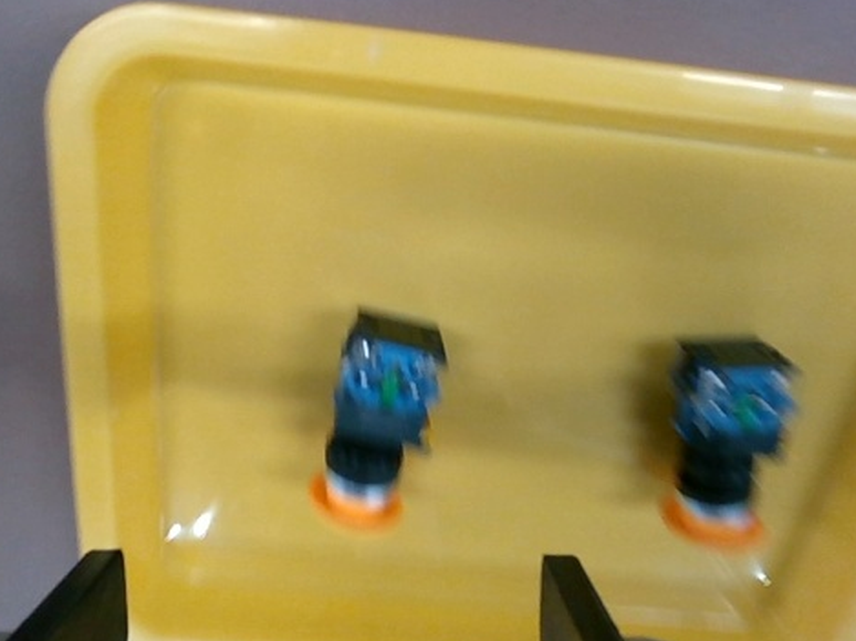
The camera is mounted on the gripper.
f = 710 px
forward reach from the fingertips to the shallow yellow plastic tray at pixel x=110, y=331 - 94 mm
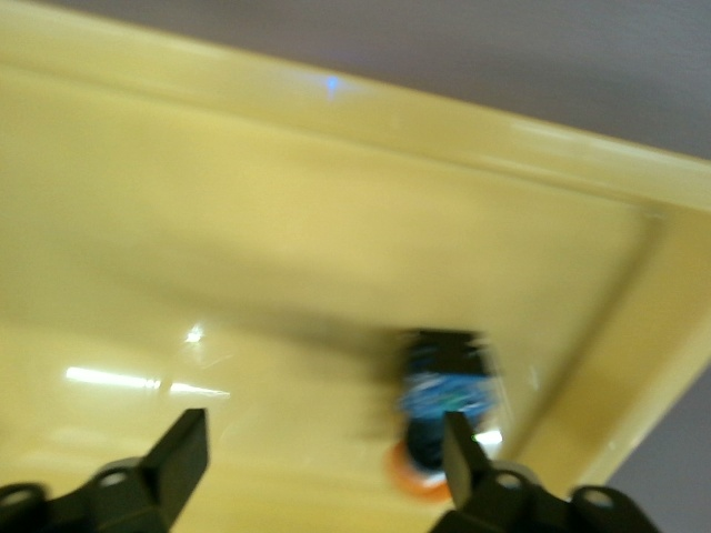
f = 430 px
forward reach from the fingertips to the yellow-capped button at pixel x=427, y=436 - 21 mm
